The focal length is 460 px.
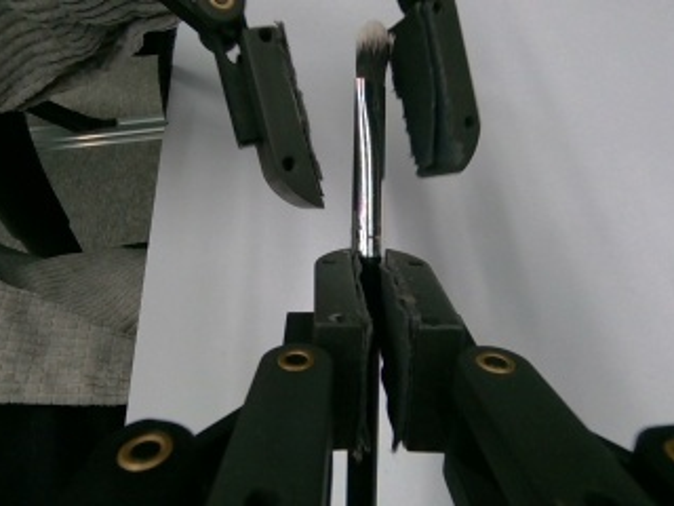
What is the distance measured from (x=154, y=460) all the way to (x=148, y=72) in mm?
1259

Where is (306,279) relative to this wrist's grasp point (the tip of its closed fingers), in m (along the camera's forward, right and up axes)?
(0.122, -0.021, -0.005)

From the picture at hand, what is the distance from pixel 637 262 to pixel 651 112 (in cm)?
11.3

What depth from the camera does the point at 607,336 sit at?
0.213 m

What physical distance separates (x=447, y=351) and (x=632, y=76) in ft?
1.035

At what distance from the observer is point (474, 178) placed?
26.4 cm

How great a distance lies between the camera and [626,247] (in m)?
0.237

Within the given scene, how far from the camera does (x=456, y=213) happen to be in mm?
252

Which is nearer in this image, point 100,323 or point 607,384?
point 607,384

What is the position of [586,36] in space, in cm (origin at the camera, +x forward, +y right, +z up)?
(32.5, 17.5, 15.1)

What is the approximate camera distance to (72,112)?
3.261 feet

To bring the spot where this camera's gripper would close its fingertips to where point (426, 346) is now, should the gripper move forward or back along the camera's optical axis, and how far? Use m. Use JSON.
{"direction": "back", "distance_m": 0.039}

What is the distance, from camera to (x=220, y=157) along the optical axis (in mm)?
281

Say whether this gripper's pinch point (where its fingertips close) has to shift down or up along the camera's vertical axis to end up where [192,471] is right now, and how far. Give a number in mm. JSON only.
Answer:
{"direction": "down", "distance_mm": 17}

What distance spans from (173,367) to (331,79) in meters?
0.212

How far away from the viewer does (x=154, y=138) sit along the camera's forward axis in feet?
3.305

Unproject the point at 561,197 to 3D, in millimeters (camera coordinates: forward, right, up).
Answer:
(254, 123, 31)

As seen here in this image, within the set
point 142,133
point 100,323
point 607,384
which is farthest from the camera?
point 142,133

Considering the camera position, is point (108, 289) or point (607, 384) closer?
point (607, 384)

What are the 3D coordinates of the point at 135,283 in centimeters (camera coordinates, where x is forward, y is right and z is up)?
(32.1, -14.4, -2.2)

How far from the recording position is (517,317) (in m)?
0.219

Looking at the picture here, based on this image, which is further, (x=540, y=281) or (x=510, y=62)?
(x=510, y=62)

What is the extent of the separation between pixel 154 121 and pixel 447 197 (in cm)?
95.6

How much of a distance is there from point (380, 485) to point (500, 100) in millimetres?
238

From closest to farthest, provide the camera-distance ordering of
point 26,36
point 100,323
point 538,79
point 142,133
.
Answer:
1. point 26,36
2. point 100,323
3. point 538,79
4. point 142,133

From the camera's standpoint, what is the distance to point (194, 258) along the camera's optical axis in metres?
0.244

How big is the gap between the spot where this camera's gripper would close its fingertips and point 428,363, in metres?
0.041
